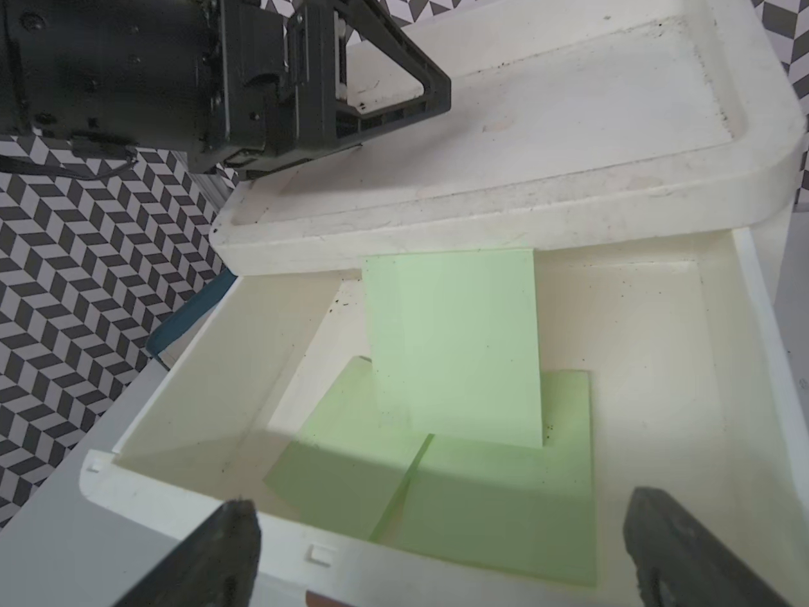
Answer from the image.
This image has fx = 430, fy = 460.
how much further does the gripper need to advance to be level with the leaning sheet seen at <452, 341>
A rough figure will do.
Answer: 4 inches.
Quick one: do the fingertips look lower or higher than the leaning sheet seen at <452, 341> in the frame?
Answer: Lower.
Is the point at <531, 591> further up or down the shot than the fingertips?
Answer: Down.
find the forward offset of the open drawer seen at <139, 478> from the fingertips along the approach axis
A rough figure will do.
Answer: 2 inches.
